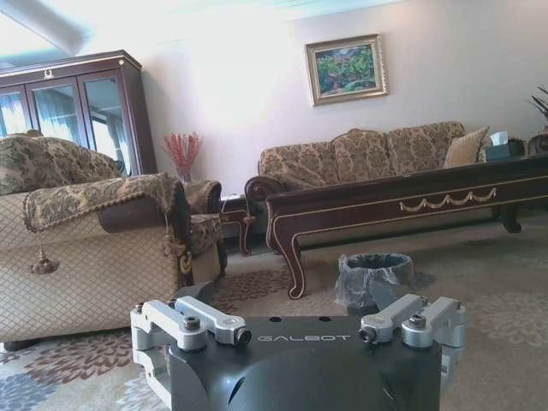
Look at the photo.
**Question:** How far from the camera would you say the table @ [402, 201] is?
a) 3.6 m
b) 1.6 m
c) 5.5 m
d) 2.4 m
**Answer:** b

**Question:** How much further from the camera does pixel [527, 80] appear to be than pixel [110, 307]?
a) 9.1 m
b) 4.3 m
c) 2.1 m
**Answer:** c

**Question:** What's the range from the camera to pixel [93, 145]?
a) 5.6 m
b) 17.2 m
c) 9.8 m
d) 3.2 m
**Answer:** d

